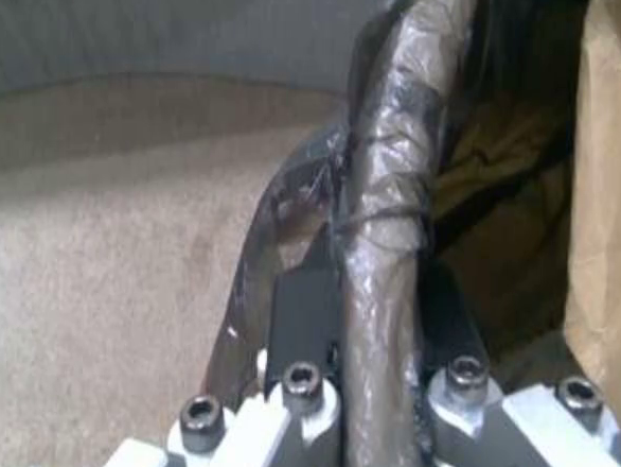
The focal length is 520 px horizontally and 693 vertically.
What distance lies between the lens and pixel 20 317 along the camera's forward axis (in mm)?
599

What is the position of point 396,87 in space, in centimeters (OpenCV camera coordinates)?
(1.8, -2.3, 11.1)

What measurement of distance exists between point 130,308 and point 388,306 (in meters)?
0.55

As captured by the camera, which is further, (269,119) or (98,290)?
(269,119)

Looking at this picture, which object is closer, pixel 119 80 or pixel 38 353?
pixel 38 353

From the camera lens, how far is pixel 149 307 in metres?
0.60

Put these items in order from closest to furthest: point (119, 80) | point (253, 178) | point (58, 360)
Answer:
point (58, 360)
point (253, 178)
point (119, 80)

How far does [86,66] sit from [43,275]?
25.2 centimetres

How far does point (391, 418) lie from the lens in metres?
0.09

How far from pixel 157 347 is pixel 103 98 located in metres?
0.33

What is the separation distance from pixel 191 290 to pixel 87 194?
7.48 inches

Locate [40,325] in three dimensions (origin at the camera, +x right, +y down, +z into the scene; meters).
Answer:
(-0.310, 0.079, 0.594)

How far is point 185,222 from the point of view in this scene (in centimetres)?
64.4

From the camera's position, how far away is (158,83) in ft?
2.48

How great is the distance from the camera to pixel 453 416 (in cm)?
9.3

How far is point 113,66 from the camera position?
2.465 ft

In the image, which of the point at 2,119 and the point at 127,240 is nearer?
the point at 127,240

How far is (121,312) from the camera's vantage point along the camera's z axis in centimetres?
59.6

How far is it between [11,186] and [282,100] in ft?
1.23

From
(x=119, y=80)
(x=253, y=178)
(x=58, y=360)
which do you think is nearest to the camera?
(x=58, y=360)

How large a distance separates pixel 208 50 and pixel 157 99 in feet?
0.32

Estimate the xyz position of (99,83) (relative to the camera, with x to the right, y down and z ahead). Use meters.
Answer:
(-0.312, -0.166, 0.765)

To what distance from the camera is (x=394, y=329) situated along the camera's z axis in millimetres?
98
